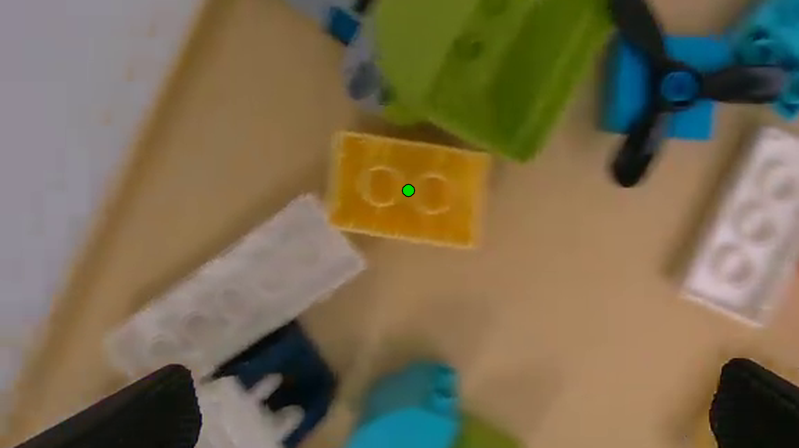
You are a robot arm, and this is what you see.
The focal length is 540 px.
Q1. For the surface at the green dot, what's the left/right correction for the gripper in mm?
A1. left 15 millimeters

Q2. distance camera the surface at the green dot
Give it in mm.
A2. 177 millimeters

